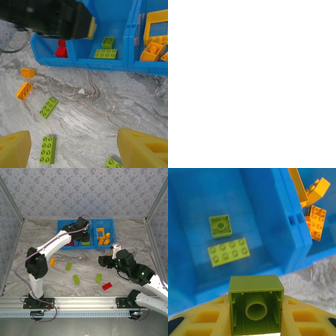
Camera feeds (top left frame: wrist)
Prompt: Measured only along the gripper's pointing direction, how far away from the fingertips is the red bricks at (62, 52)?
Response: ~40.2 centimeters.

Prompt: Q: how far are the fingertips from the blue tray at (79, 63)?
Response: ~31.2 centimeters.

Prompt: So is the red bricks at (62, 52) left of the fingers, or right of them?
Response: Left.

